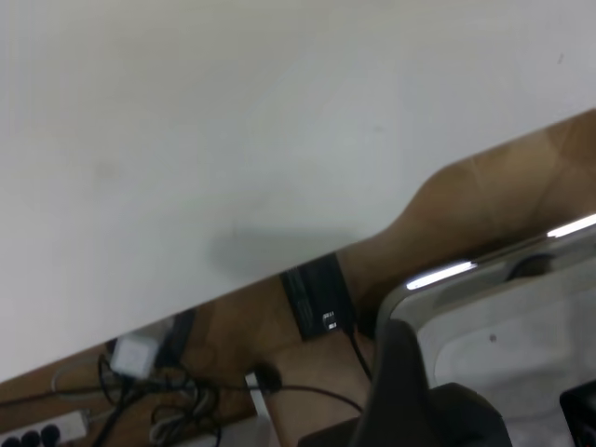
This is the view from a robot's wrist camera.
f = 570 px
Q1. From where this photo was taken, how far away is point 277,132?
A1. Roughly 14.7 in from the viewpoint.

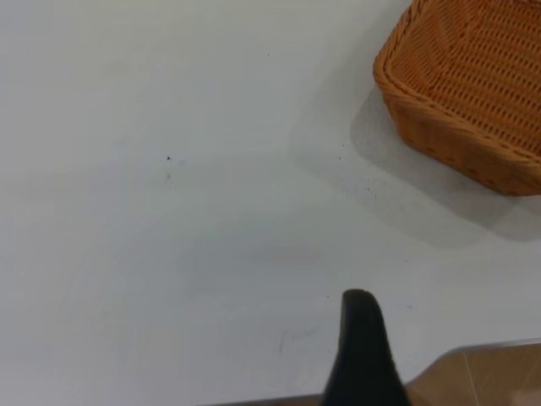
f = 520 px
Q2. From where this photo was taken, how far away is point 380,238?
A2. Roughly 18.2 in from the viewpoint.

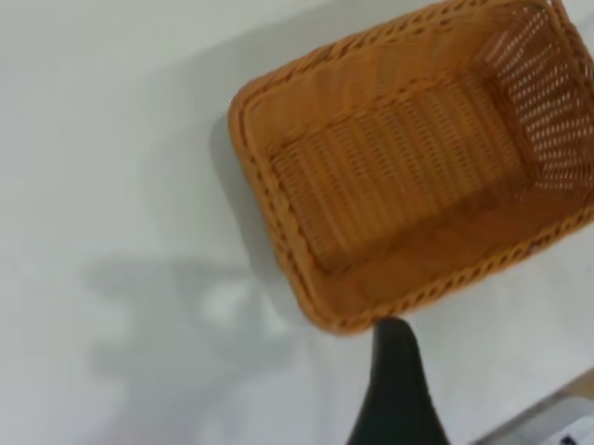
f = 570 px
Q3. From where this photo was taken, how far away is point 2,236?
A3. Roughly 17.7 in from the viewpoint.

